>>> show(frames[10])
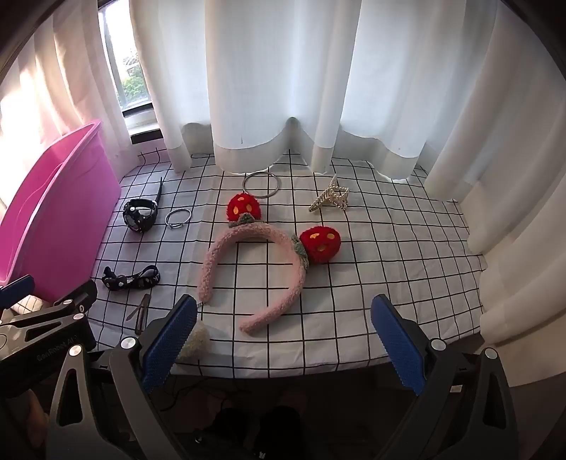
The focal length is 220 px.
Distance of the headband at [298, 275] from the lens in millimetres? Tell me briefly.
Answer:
Estimated at 297 mm.
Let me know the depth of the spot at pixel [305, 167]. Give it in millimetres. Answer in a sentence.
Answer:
It's about 455 mm away.
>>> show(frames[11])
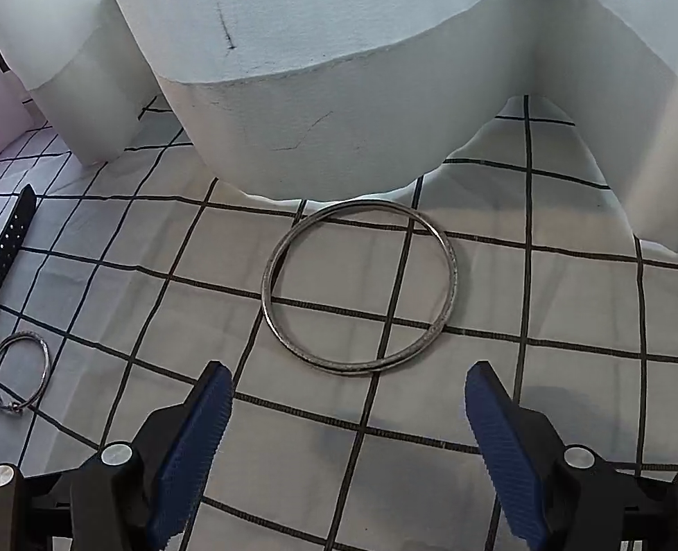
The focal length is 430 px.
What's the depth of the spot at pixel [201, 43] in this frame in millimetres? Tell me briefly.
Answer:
Maybe 111 mm.
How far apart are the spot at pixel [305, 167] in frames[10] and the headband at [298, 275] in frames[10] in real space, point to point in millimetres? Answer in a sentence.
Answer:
My estimate is 262 mm.
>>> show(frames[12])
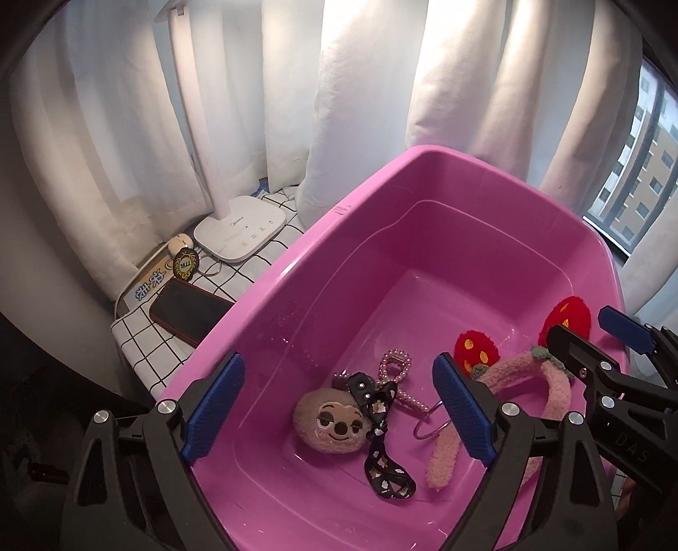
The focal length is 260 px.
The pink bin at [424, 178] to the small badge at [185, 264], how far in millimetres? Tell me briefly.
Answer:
About 371 mm apart.
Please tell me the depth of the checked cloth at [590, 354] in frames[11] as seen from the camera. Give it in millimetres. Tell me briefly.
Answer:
127 mm or so.
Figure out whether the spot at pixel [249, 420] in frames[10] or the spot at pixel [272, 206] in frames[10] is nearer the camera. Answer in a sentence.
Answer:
The spot at pixel [272, 206] in frames[10] is closer to the camera.
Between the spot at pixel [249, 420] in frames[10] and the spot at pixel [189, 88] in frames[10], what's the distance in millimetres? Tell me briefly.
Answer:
roughly 1183 mm
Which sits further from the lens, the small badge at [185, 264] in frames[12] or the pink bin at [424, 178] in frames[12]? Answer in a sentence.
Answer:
My answer is the small badge.
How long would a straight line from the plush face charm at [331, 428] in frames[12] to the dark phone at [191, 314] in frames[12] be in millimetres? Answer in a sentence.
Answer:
They're about 248 mm apart.
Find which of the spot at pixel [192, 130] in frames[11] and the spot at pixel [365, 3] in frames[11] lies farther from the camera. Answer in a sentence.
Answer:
The spot at pixel [192, 130] in frames[11] is further away.
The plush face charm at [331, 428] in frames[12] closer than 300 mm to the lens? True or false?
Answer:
true
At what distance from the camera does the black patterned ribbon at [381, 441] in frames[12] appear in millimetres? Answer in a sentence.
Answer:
It's about 214 mm away.
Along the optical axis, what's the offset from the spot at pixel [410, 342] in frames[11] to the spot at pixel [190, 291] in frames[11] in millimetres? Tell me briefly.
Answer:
Around 26 mm deeper.
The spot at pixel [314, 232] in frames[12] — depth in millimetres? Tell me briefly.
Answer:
Roughly 154 mm from the viewpoint.
